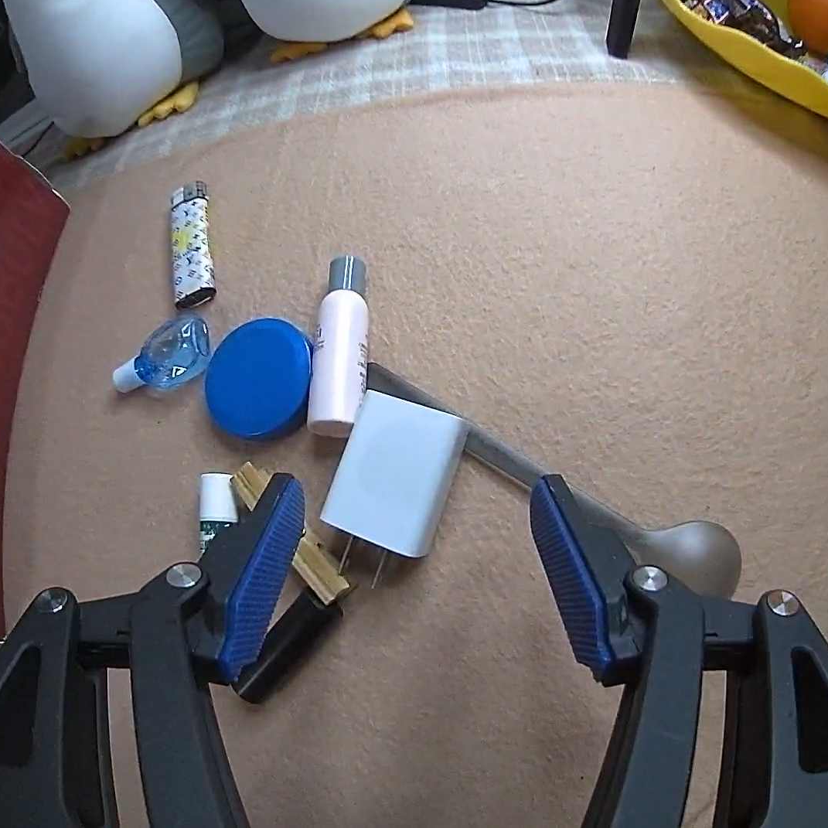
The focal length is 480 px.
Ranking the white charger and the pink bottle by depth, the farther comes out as the pink bottle.
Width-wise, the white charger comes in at 0.04 m.
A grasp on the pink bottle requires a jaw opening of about 0.02 m.
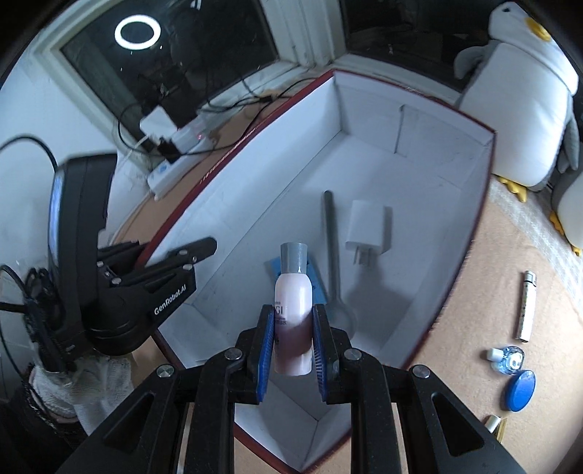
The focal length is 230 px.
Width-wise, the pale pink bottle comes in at 0.02 m.
